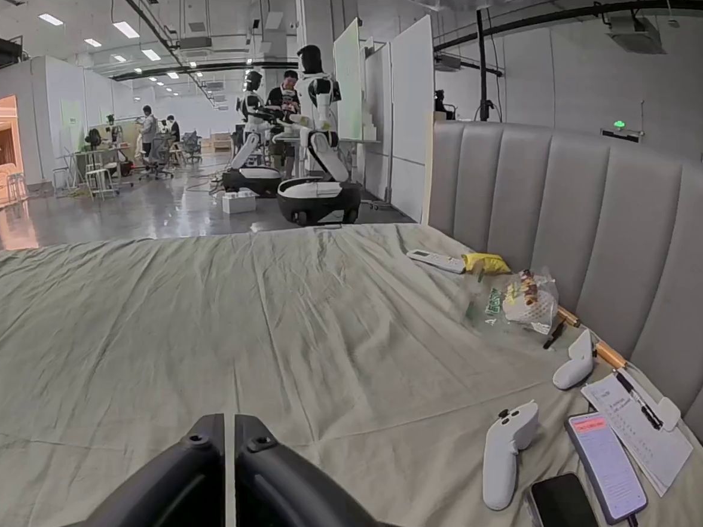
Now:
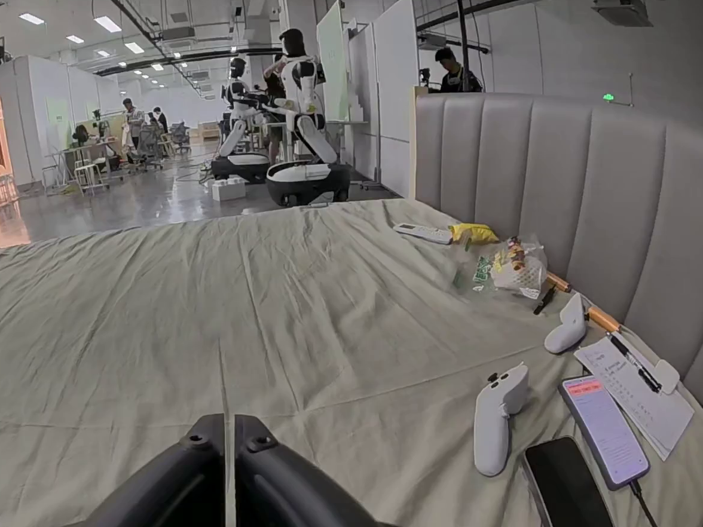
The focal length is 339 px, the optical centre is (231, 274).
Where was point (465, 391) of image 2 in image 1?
[476, 425]
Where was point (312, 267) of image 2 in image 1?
[327, 292]
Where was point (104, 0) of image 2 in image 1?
[123, 5]
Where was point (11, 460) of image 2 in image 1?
[20, 477]
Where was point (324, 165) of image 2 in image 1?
[336, 183]
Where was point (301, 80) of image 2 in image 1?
[317, 98]
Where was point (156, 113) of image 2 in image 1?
[169, 121]
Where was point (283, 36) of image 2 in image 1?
[301, 52]
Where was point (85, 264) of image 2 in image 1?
[96, 274]
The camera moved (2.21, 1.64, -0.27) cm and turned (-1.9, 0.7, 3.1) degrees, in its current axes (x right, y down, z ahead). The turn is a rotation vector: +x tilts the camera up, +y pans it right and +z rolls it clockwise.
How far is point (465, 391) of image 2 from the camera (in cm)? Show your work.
Same point in image 1: (476, 425)
Lens distortion: too large to triangulate
Depth ≈ 31.2 cm
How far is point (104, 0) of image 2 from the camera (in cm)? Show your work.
Same point in image 1: (123, 5)
Lens distortion: too large to triangulate
Depth ≈ 514.0 cm
